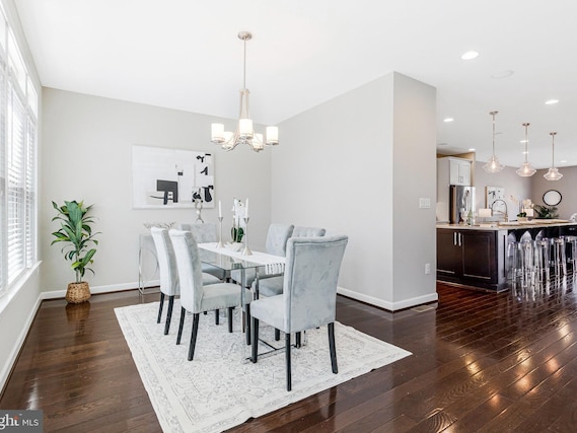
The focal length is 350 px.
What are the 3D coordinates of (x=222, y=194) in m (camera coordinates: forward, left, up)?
(5.81, 1.10, 0.37)

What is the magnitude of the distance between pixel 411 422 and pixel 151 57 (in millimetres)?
3891

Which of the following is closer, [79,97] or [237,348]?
[237,348]

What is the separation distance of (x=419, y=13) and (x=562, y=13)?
44.6 inches

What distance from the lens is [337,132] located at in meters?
4.75

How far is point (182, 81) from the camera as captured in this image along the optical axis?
4277mm

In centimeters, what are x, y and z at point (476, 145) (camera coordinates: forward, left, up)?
(804, -442, 167)

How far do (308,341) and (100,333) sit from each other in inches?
77.0

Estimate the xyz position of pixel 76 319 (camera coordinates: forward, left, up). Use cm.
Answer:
(368, 222, -108)

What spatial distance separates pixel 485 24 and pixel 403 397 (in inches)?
118

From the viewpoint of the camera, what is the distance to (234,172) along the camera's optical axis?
5.94 metres

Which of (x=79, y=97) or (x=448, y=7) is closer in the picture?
(x=448, y=7)

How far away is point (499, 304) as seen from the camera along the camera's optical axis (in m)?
4.17

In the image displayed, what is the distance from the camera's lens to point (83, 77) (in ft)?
13.7

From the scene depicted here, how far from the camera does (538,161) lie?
34.5 feet

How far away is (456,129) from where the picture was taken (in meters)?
6.55

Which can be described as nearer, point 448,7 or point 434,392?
point 434,392

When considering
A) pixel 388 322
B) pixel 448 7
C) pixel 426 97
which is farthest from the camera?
pixel 426 97

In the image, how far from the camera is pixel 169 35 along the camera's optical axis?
3.18 meters

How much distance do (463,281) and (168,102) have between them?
5.12 meters

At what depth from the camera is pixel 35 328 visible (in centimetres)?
344

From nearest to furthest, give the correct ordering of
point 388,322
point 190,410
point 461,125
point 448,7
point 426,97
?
point 190,410 → point 448,7 → point 388,322 → point 426,97 → point 461,125

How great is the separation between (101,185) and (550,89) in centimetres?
609
